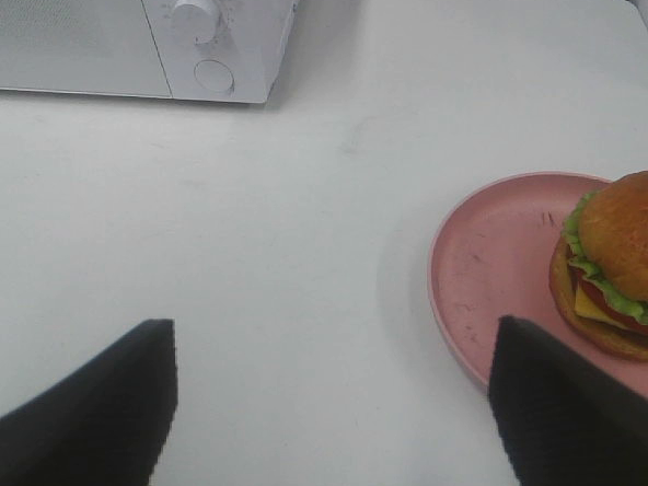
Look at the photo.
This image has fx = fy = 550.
the burger at 627,262 vs the round pink plate at 497,262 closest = the burger
point 533,440 or point 136,309 farther away = point 136,309
closest to lens, point 126,368 or point 224,163 = point 126,368
camera range to point 9,319 = 412 mm
depth at point 307,257 = 431 mm
range to point 227,44 = 468 mm
